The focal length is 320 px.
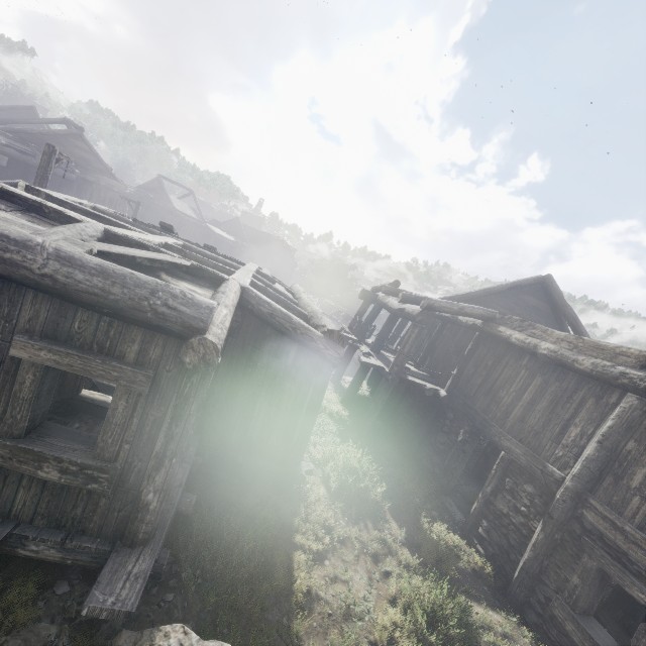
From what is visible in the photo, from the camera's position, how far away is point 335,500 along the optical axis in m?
7.21

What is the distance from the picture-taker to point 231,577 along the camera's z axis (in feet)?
14.1

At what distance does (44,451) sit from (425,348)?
1202 centimetres

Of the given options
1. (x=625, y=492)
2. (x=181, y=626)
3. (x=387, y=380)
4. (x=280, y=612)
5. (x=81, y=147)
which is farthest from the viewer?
(x=81, y=147)

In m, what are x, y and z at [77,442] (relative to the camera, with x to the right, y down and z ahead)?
(-2.82, 1.37, 3.71)

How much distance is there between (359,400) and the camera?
14.0m

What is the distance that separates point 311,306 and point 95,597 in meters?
6.90

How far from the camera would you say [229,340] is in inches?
237

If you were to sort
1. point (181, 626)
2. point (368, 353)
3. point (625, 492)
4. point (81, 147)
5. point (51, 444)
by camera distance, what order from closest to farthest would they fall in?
point (181, 626) < point (51, 444) < point (625, 492) < point (368, 353) < point (81, 147)

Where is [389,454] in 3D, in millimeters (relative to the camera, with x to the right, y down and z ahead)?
(2157, 4298, 10539)

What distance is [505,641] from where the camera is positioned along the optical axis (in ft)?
17.4

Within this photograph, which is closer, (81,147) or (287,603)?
(287,603)

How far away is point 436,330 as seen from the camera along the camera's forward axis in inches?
510

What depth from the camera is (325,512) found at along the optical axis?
6.40 metres

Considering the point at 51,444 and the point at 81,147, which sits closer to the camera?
the point at 51,444

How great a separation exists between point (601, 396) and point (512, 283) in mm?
9830

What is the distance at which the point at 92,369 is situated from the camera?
133 inches

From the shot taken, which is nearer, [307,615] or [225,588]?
[225,588]

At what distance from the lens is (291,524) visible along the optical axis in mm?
5887

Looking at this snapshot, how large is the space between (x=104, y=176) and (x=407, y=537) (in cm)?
3384

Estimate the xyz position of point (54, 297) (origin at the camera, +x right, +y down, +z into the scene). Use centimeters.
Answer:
(-275, -26, 330)

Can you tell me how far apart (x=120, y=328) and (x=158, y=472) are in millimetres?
1718

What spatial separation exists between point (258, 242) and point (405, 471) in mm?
52107
